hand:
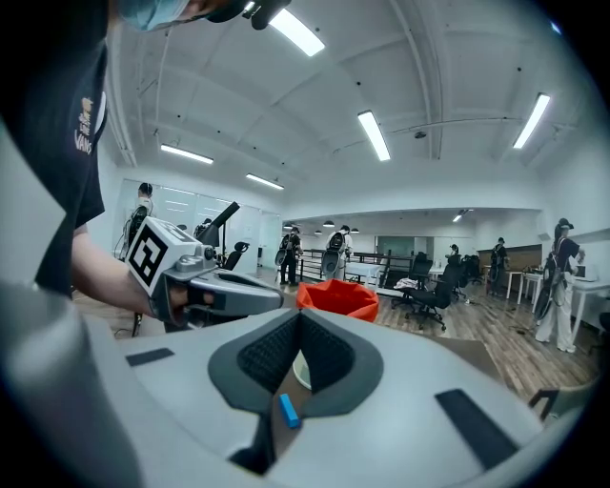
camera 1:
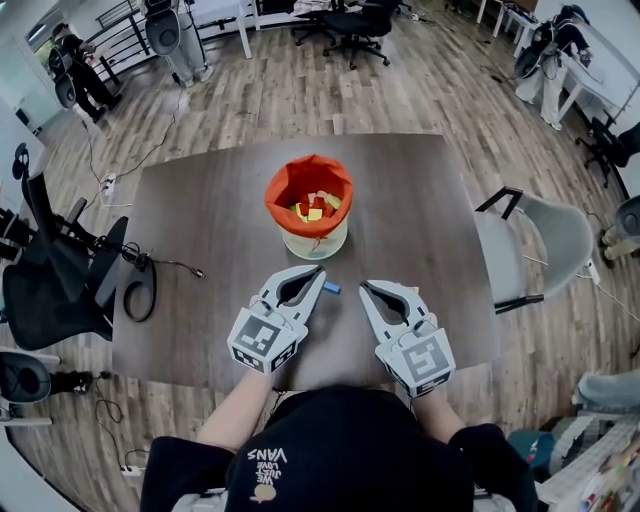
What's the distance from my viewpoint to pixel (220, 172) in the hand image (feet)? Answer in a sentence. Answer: The camera sees pixel (220, 172) in the hand image at a depth of 13.4 ft.
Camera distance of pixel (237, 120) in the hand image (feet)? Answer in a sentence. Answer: The distance between the lens and pixel (237, 120) in the hand image is 8.3 ft.
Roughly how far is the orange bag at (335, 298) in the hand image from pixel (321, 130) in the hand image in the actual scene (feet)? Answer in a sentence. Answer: A straight line from the orange bag at (335, 298) in the hand image to pixel (321, 130) in the hand image would be 11.9 ft long.
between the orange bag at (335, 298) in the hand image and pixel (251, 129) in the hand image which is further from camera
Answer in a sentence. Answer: Between the orange bag at (335, 298) in the hand image and pixel (251, 129) in the hand image, the one lying at greater depth is pixel (251, 129) in the hand image.
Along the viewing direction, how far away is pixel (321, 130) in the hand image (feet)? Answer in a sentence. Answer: Pixel (321, 130) in the hand image is at a depth of 9.2 ft.
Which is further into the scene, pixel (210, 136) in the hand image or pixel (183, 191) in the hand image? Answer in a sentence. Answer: Of the two, pixel (210, 136) in the hand image and pixel (183, 191) in the hand image, the farther is pixel (183, 191) in the hand image.
